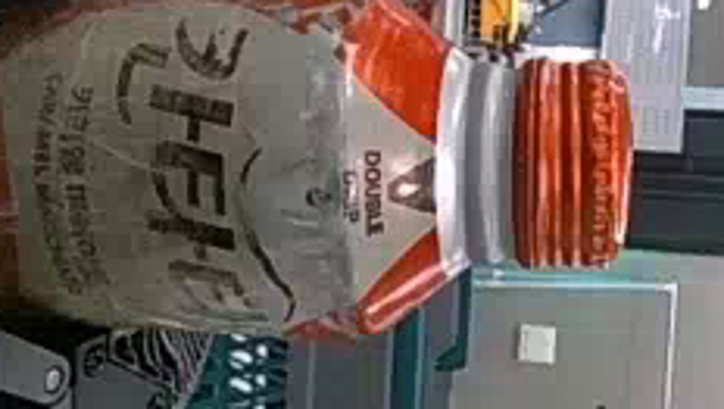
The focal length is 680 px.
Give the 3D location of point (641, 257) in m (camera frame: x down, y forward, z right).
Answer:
(0.184, 2.202, 0.949)

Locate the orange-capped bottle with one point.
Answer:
(322,192)

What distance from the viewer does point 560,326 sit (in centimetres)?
228.4

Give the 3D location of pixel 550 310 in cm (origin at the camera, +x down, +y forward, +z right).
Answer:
(36.6, 228.8, 65.2)

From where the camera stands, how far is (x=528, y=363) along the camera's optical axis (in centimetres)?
232.0

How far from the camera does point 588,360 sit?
2268 mm

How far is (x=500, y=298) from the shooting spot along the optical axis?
7.640ft

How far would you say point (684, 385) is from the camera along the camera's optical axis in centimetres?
219.8

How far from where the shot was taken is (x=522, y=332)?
2317 mm

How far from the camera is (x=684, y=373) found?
219.4 cm

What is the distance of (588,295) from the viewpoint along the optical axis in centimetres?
225.3

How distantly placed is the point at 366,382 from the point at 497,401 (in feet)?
7.181
